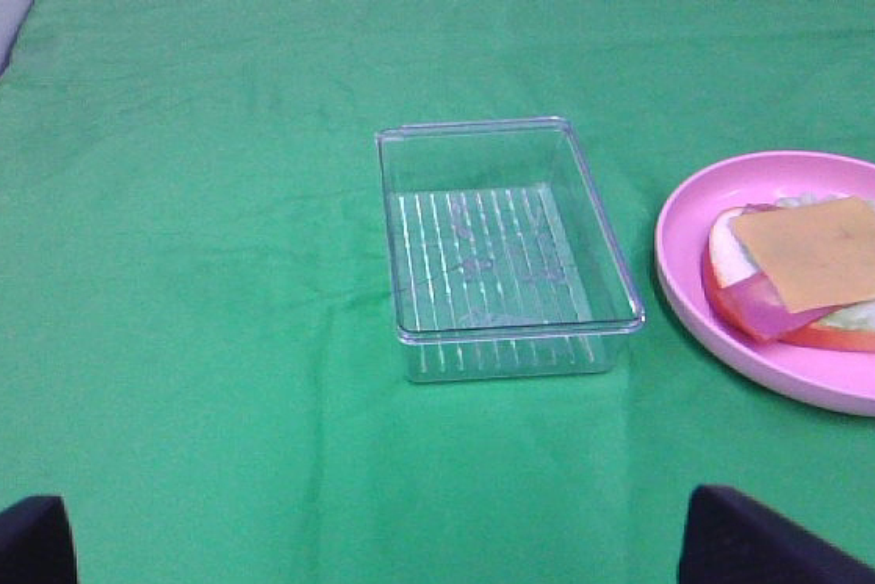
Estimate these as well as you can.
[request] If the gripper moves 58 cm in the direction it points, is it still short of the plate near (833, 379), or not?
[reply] no
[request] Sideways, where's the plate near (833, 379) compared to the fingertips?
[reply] right 26.2 cm
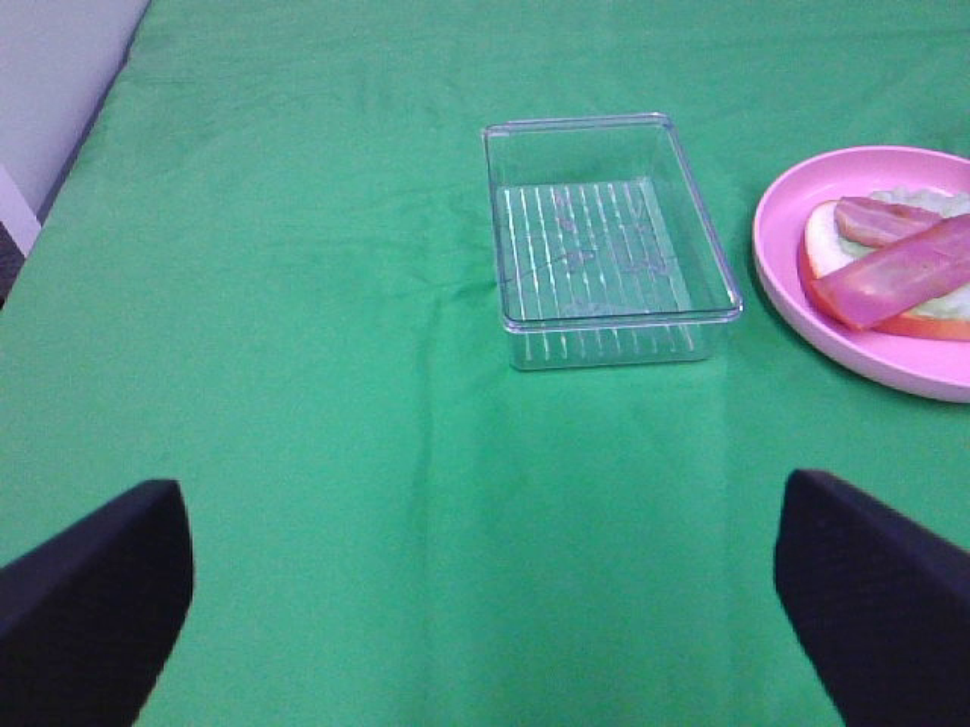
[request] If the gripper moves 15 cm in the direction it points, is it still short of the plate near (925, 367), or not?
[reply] yes
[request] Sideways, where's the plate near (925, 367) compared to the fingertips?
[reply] right 26.2 cm
